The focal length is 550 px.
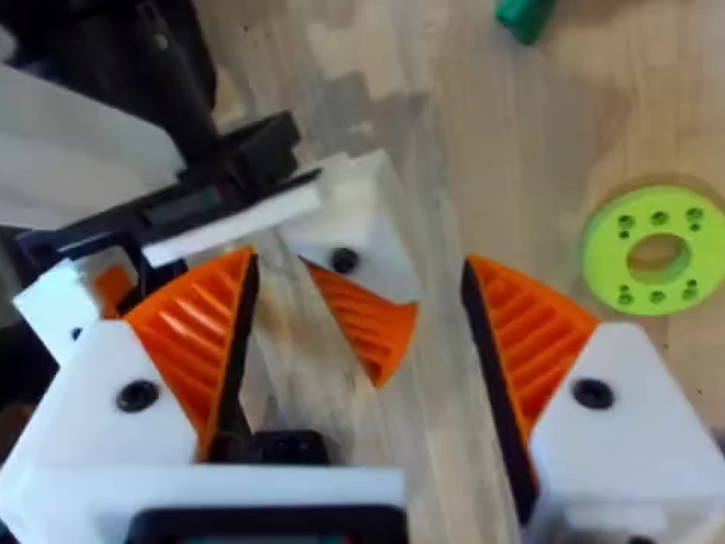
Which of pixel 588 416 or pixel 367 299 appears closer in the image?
pixel 588 416

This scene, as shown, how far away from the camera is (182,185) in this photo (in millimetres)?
183

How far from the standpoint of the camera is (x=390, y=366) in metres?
0.23

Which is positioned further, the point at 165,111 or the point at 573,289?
the point at 573,289

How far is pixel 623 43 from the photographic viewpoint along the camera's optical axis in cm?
31.7

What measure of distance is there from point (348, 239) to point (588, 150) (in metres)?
0.22

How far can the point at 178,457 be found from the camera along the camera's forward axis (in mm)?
121

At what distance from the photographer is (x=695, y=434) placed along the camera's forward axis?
100 mm

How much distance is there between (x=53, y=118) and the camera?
14.3 cm

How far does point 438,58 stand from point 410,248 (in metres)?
0.18

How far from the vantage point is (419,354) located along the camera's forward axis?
0.45m

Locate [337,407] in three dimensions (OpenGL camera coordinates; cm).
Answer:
(-2.2, -12.1, -49.6)

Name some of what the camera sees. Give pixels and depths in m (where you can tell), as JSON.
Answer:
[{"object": "white holder", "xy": [357, 244], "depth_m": 0.195}, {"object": "green vegetable", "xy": [524, 15]}]

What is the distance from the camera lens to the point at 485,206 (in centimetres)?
37.9

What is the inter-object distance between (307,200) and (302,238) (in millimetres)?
24

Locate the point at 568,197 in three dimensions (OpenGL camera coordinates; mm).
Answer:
(135, 49, -366)

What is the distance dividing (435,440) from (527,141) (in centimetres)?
27.4

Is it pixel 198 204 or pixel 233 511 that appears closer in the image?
pixel 233 511
